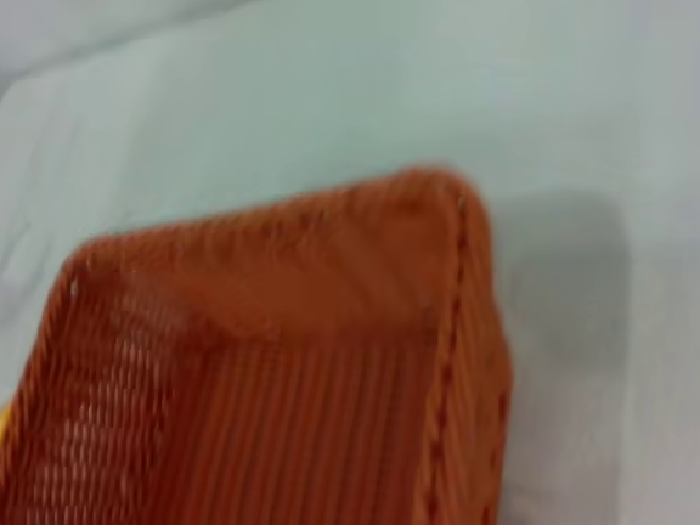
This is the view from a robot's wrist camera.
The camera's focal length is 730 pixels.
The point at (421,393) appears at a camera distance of 39 centimetres.
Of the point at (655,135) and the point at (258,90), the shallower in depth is the point at (655,135).
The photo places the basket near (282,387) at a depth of 44 centimetres.
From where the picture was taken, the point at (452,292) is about 30 centimetres away.
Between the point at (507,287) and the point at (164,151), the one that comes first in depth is the point at (507,287).
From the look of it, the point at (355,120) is 49 centimetres from the camera.
